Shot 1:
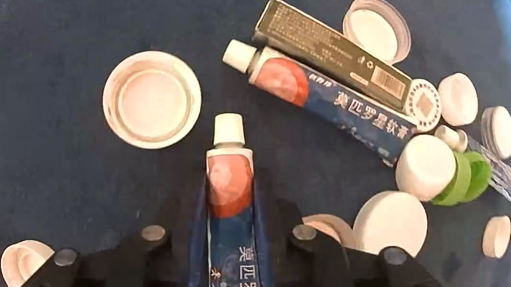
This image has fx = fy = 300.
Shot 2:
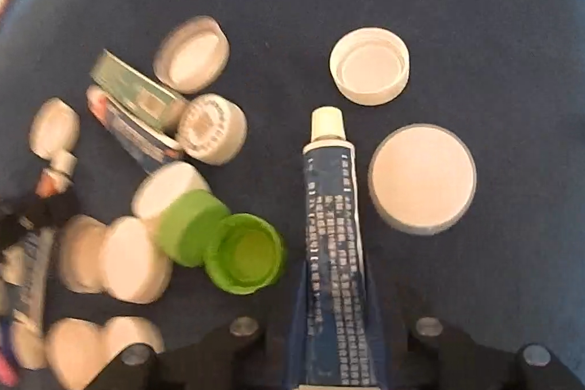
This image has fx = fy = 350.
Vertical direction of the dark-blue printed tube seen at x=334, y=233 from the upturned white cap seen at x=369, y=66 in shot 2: down
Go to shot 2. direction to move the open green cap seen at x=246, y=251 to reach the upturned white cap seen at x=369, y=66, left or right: right
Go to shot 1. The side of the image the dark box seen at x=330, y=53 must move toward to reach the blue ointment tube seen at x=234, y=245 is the left.
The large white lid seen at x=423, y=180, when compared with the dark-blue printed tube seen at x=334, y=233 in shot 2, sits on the right.
